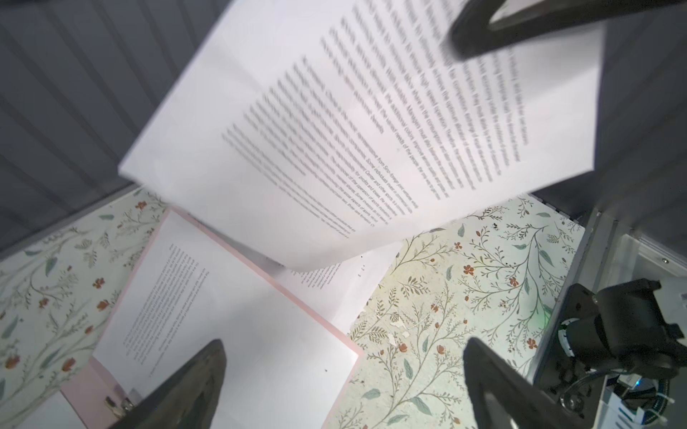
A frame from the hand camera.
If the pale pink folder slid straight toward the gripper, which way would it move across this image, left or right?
Right
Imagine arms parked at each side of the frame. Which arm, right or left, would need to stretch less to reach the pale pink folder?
Left
